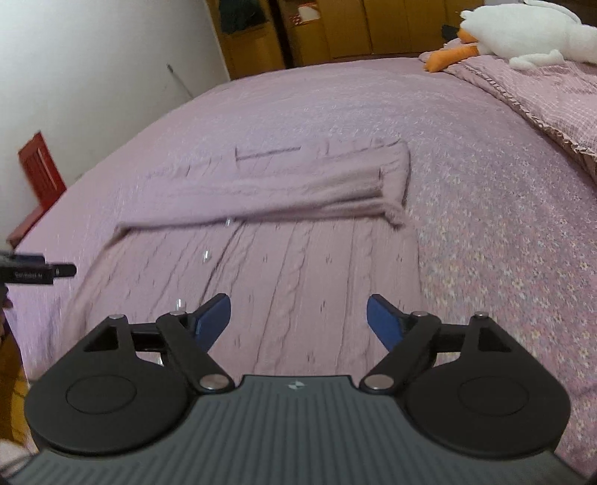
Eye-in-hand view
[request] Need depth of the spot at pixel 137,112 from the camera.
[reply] Close to 2.355 metres.
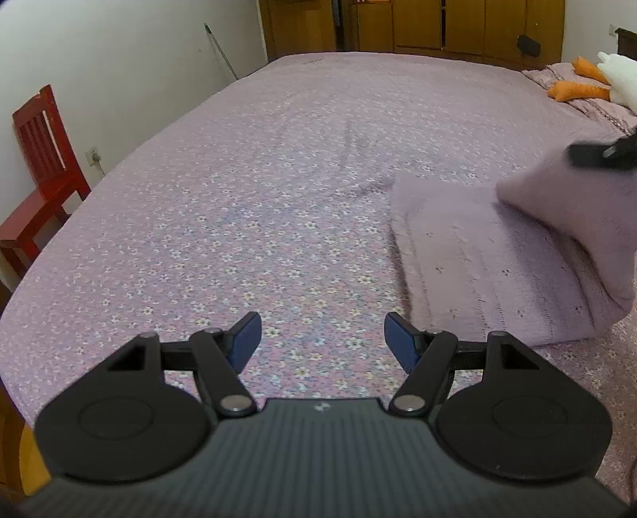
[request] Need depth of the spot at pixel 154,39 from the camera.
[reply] Close to 1.707 metres.
